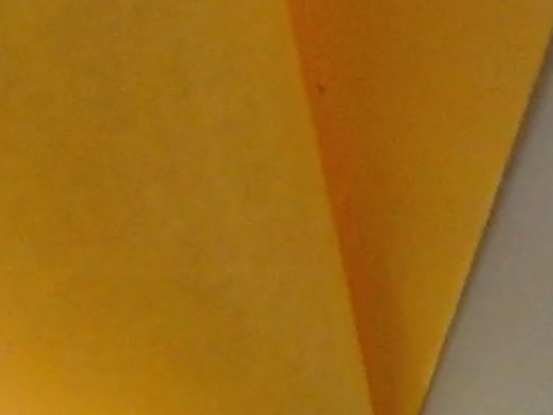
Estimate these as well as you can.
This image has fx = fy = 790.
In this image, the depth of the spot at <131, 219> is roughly 65 millimeters.
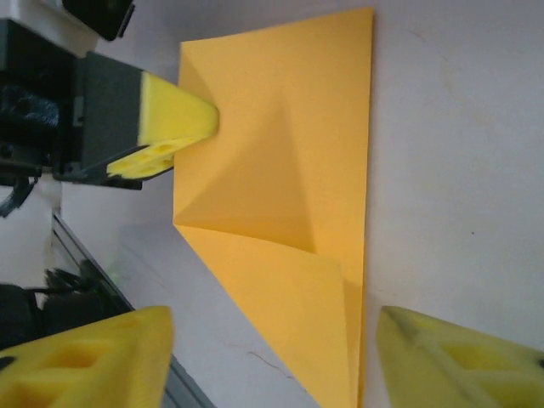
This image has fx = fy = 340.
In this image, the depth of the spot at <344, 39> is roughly 152 millimeters.
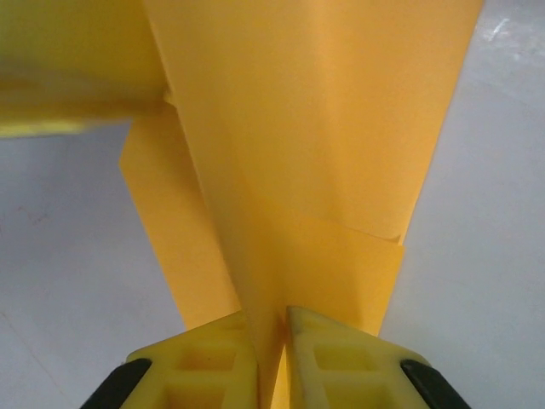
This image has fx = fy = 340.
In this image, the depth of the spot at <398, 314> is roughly 89 millimeters.
